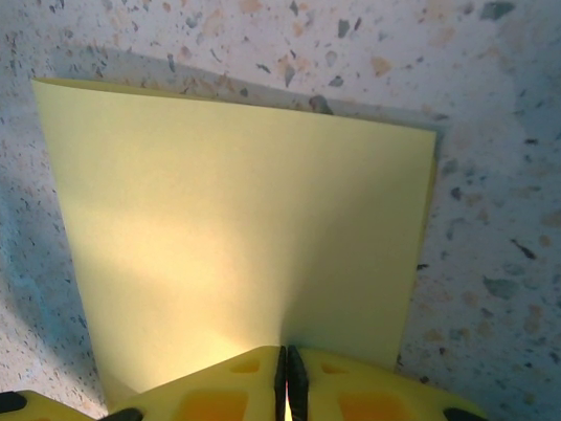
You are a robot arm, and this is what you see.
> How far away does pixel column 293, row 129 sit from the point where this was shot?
72 millimetres
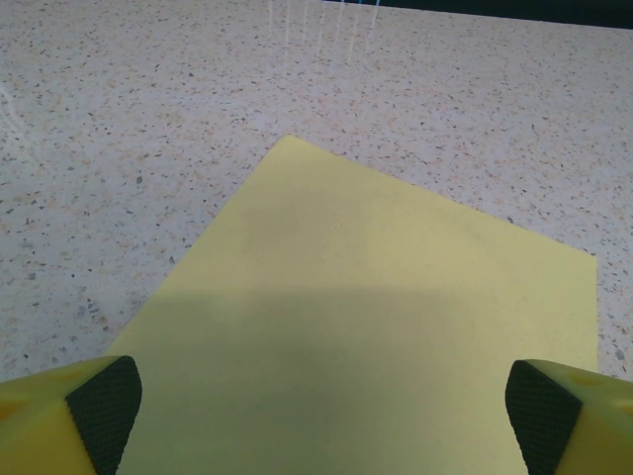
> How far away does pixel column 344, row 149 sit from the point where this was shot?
245 millimetres
